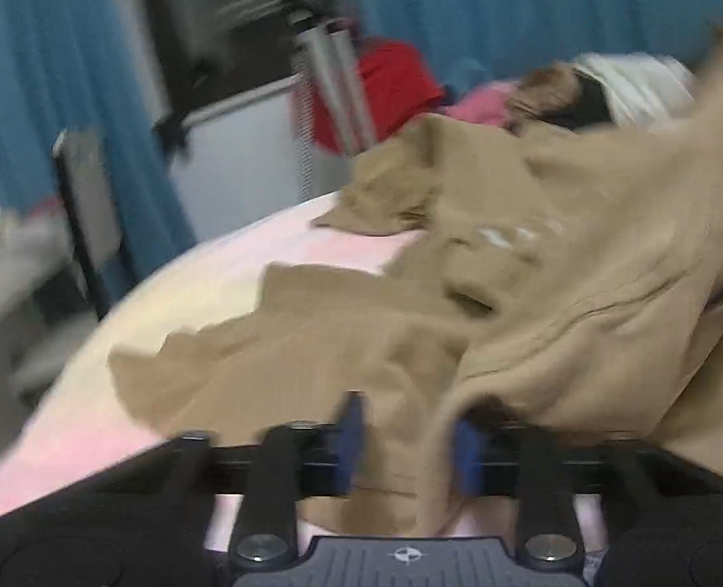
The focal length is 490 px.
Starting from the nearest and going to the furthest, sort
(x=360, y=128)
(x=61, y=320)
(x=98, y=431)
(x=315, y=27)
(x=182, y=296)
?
(x=98, y=431) < (x=182, y=296) < (x=315, y=27) < (x=360, y=128) < (x=61, y=320)

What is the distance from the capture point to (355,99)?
44.97 inches

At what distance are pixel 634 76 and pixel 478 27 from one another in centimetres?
54.9

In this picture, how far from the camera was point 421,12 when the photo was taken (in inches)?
51.09

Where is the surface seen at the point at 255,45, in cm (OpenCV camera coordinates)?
(-38.4, -85.5, 153.9)

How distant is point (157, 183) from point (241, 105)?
0.37m

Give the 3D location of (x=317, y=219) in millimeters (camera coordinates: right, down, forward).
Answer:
(-42, -70, 463)

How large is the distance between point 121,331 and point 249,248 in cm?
14.8

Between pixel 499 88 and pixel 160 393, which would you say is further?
pixel 499 88

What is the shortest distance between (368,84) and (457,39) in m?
0.43

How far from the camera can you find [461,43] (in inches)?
52.89

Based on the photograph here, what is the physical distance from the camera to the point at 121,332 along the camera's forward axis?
416mm

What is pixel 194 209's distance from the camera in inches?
63.40

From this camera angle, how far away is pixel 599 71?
3.421ft

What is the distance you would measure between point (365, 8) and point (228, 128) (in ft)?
1.91

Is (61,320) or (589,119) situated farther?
(61,320)

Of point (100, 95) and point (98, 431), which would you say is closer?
point (98, 431)

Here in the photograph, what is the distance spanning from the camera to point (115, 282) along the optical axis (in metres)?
1.39

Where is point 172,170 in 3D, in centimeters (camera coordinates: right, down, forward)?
(-65.0, -41.3, 156.4)

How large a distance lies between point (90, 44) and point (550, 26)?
1.50 meters

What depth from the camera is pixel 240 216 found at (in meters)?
1.62

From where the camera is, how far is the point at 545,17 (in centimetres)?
132.0

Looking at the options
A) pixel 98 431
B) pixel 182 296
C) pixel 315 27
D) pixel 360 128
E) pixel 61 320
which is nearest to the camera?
pixel 98 431
